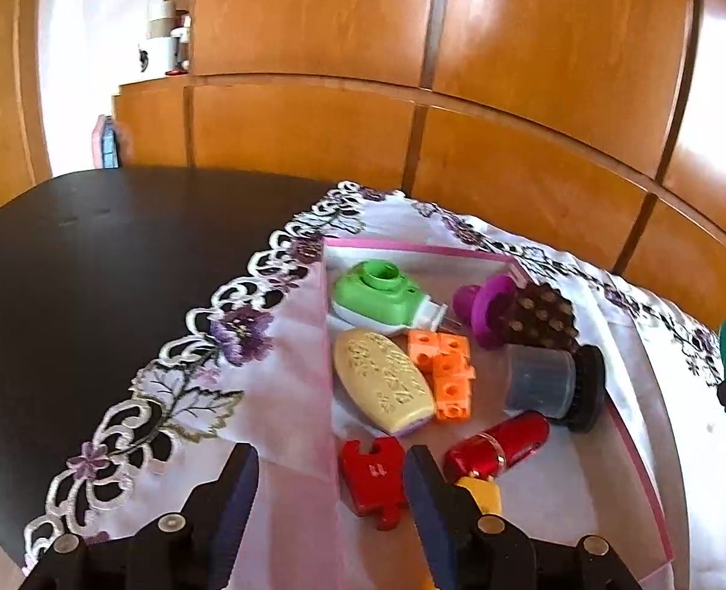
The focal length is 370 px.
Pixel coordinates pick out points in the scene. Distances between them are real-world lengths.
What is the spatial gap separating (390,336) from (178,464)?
0.15 meters

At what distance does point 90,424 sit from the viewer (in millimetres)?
165

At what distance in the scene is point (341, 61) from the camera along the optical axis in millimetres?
451

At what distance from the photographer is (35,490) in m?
0.12

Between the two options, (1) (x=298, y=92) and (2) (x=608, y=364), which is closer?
(2) (x=608, y=364)

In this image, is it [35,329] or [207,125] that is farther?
[207,125]

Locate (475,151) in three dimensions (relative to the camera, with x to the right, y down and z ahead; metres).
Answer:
(0.162, -0.209, 0.485)

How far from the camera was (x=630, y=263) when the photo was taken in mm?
497

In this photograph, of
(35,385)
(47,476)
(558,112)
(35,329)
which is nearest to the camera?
(47,476)

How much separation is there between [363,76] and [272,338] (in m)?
0.41

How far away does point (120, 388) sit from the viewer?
7.53 inches

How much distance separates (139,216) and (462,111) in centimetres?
44.7

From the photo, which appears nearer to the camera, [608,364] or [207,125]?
[608,364]

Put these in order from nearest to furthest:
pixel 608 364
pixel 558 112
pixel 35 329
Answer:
pixel 35 329 → pixel 608 364 → pixel 558 112

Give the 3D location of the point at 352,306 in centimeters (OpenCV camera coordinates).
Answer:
(-0.7, 0.8, 24.6)

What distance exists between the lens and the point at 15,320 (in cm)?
22.5

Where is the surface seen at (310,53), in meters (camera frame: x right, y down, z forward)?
(-0.064, -0.356, 0.451)

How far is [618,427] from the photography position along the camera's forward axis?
0.18 metres

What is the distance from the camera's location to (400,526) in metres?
0.15

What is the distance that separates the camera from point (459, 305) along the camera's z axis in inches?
10.86

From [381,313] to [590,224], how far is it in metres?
0.44

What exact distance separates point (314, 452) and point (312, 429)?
0.01 m

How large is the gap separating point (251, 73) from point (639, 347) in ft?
2.08
